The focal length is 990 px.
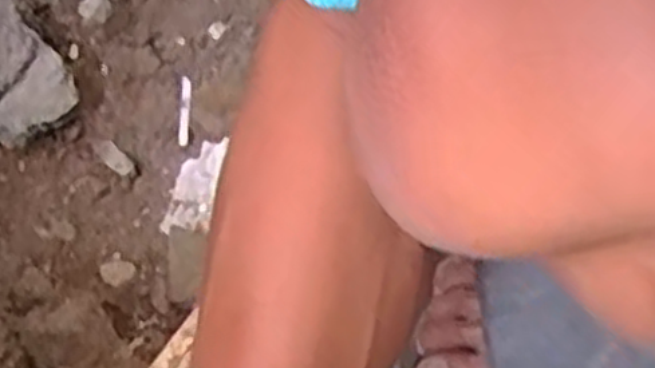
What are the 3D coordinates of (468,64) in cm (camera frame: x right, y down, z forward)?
(2.9, -2.4, 21.3)

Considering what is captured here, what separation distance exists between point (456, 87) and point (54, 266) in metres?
0.500

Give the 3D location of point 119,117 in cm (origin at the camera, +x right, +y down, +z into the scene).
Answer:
(-15.4, -5.0, 72.7)

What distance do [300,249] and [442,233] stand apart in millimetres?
103

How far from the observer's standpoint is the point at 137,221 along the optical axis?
0.703m

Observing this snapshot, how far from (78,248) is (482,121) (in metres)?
0.508

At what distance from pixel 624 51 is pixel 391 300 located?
181 mm

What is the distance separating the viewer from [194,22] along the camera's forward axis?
744mm

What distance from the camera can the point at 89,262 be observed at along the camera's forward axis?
66.9cm

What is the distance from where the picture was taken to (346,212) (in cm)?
34.8

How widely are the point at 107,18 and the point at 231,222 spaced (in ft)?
1.431

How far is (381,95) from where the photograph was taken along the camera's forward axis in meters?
0.238

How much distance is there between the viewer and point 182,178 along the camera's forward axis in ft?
2.343

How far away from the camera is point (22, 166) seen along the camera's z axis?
0.707 m

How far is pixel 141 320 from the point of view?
2.142 ft

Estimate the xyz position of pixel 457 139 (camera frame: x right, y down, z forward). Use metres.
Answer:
(0.028, -0.009, 0.221)

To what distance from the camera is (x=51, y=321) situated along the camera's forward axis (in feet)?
1.979
